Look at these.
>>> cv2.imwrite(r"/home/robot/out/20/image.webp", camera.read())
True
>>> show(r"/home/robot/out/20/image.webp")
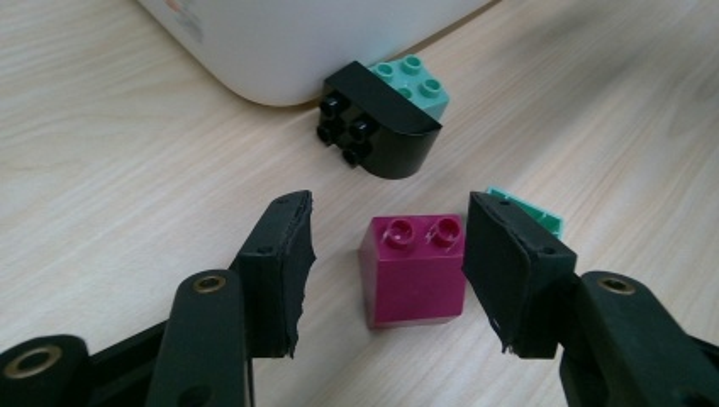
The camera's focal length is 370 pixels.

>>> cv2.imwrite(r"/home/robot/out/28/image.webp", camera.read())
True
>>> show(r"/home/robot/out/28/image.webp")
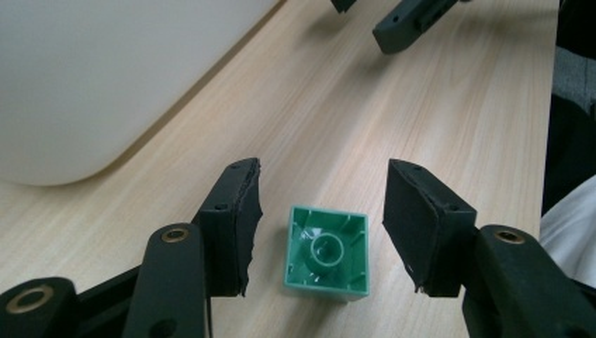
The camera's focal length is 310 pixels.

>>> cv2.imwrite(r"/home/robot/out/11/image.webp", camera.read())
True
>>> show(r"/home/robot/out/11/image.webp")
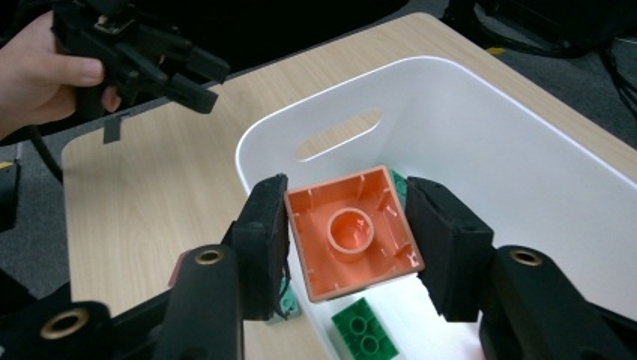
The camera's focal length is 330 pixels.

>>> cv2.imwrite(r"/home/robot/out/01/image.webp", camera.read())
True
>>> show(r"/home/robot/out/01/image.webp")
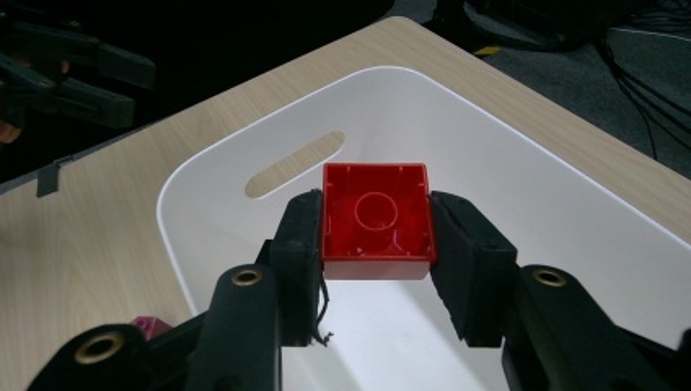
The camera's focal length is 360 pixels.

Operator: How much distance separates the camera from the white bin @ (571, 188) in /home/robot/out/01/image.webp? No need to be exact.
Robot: Depth: 7 in.
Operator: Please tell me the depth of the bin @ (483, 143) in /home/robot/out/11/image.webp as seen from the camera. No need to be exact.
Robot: Around 10 in.
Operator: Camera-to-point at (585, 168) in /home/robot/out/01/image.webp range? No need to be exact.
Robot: It's about 14 in away.
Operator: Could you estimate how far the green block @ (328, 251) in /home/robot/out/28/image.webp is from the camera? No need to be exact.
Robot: About 5 in.
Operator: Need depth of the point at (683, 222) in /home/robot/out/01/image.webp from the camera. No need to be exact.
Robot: Close to 12 in.
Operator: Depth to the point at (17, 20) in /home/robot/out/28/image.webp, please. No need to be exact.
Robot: The depth is 3 in.
